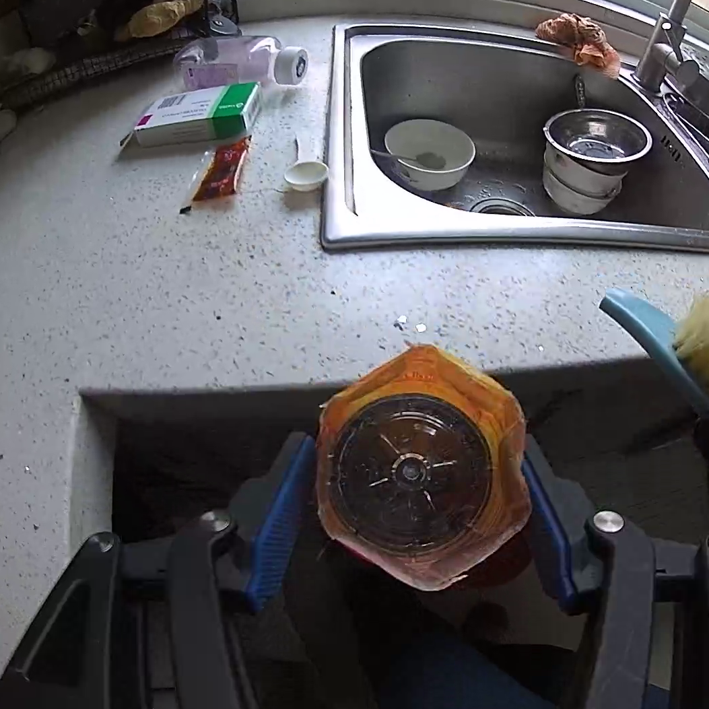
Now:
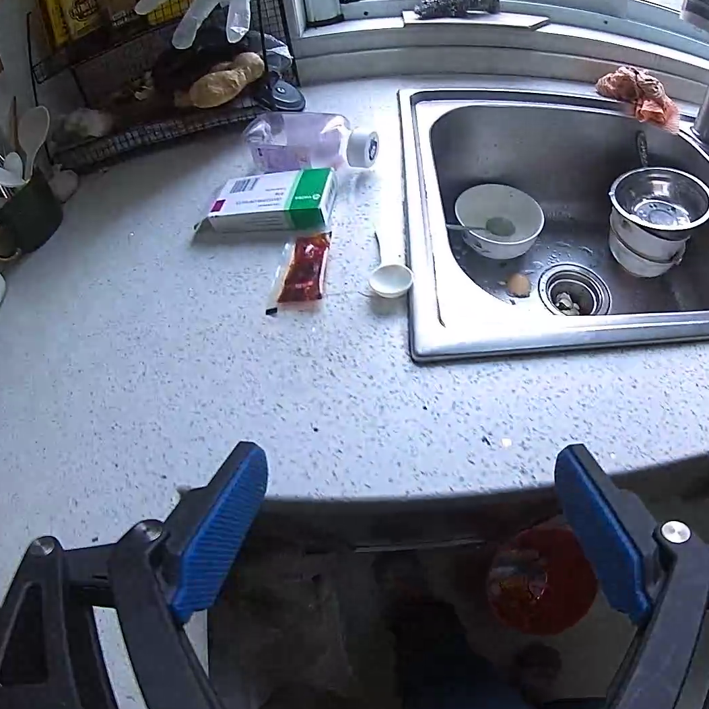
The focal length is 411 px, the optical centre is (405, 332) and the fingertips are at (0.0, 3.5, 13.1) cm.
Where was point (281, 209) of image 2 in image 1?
[204, 118]
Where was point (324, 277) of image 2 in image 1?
[240, 176]
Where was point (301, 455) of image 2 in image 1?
[203, 344]
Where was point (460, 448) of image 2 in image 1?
[369, 333]
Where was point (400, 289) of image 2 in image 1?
[315, 182]
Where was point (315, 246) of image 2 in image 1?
[234, 151]
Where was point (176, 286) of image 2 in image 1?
[97, 198]
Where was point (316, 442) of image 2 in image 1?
[218, 330]
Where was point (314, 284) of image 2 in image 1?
[228, 182]
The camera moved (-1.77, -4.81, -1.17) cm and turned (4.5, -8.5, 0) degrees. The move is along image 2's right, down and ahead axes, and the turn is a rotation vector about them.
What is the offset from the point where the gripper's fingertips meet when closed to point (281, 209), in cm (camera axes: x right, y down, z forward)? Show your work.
Match in image 1: (204, 118)
Lens distortion: too large to triangulate
Depth ≈ 30.9 cm
Right of the camera ≈ -10.0 cm
Down from the camera ≈ -9.8 cm
Offset = (right, down, depth) − fingertips = (-10.0, -9.8, 30.9) − (0.0, 3.5, 13.1) = (-10.0, -13.3, 17.8) cm
Between the fingers? no
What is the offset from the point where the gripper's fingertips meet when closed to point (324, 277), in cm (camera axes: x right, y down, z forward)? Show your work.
Match in image 1: (240, 176)
Lens distortion: too large to triangulate
Depth ≈ 29.6 cm
Right of the camera ≈ -5.9 cm
Down from the camera ≈ -4.1 cm
Offset = (right, down, depth) − fingertips = (-5.9, -4.1, 29.6) − (0.0, 3.5, 13.1) = (-5.9, -7.6, 16.5) cm
Between the fingers? no
